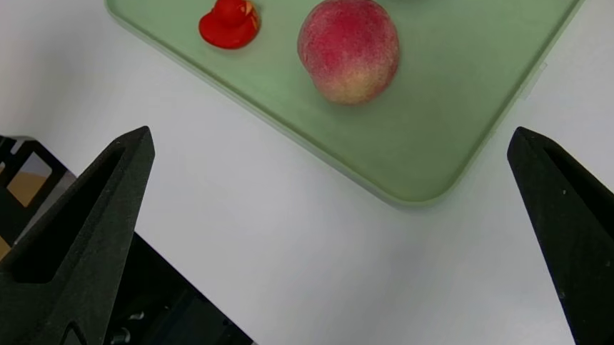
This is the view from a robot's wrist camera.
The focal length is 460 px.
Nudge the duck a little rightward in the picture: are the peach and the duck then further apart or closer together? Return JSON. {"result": "closer together"}
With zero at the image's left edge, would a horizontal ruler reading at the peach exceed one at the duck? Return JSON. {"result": "yes"}
